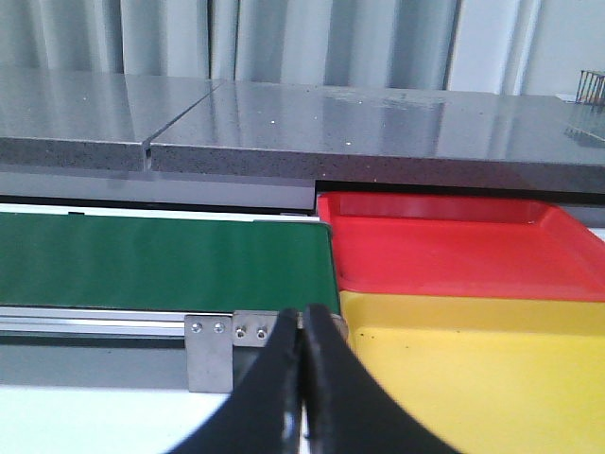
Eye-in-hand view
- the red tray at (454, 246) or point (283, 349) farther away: the red tray at (454, 246)
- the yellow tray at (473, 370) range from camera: 377 mm
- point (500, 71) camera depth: 1146 mm
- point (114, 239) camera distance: 414 mm
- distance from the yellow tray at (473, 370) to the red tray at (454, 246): 226 mm
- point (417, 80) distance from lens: 1214 mm
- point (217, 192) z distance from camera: 648 mm
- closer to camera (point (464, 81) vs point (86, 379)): point (86, 379)
